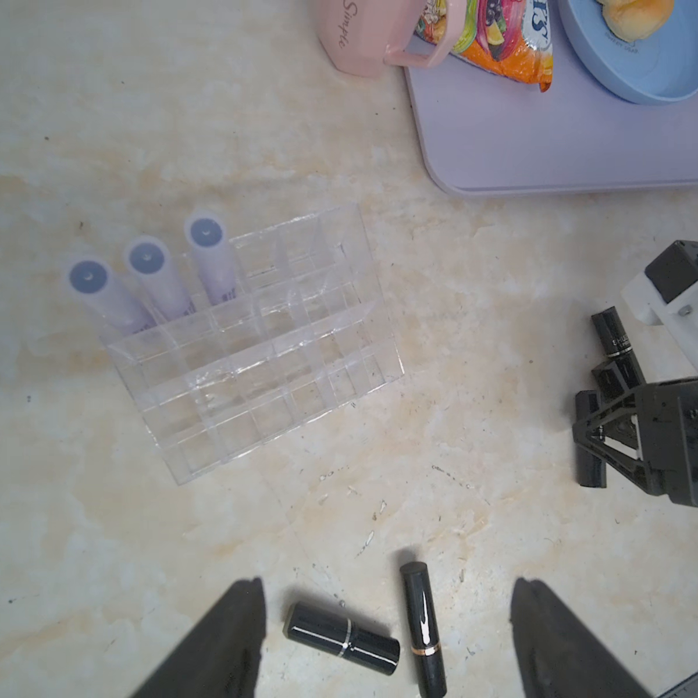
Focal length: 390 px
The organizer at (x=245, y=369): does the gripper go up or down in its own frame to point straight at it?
down
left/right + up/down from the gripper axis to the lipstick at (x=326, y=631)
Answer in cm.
3.1 to the left, 15.4 down
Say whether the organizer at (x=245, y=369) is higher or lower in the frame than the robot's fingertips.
higher
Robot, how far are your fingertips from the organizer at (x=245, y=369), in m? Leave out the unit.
0.191
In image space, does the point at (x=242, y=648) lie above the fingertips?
no
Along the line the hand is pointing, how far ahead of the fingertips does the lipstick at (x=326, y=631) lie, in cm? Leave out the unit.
8.4
